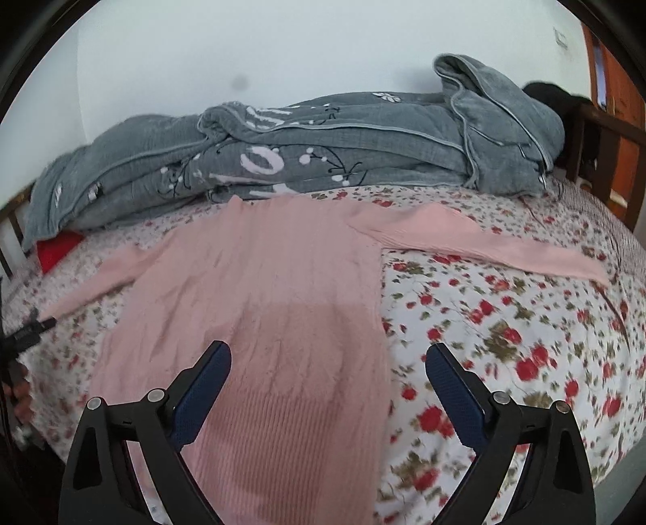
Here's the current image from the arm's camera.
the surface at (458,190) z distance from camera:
46.6 centimeters
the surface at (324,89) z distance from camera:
64.2 centimeters
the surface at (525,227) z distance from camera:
33.1 centimeters
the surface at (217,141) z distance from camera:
49.8 centimeters
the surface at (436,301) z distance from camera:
21.8 centimeters
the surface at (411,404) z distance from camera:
15.0 centimeters
